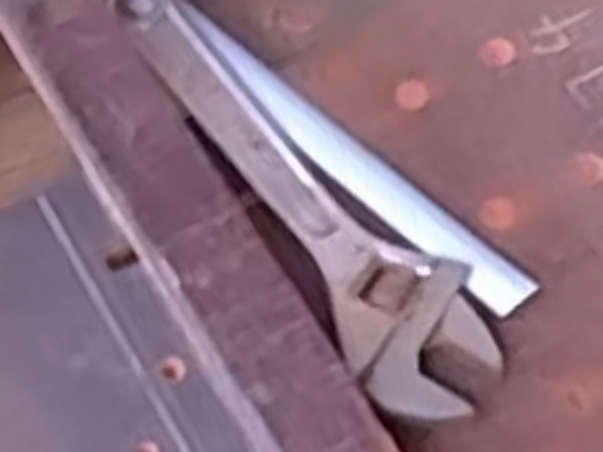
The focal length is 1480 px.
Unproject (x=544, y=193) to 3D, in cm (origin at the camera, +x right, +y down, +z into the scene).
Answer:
(8.1, -1.1, 50.7)

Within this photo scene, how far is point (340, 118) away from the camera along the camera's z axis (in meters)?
0.520

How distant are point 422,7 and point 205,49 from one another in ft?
0.263

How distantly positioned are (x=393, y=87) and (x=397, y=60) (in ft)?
0.034

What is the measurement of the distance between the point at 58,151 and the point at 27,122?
0.055 ft

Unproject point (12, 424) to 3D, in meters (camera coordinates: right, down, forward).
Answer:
(-0.092, 0.063, 0.465)

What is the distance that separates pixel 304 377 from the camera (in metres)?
0.448

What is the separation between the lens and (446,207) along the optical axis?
501 mm

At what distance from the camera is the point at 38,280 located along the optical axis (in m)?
0.487

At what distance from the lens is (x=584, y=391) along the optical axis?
47.5 cm

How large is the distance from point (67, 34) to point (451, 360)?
0.170m

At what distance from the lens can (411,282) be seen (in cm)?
47.9

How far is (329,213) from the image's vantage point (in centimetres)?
49.4

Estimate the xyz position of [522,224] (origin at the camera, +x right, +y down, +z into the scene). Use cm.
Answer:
(7.3, 0.0, 50.1)

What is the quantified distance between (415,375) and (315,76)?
0.399 feet

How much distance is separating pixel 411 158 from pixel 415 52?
0.043 metres

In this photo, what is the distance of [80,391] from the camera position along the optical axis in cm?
47.1

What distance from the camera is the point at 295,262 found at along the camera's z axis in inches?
19.12
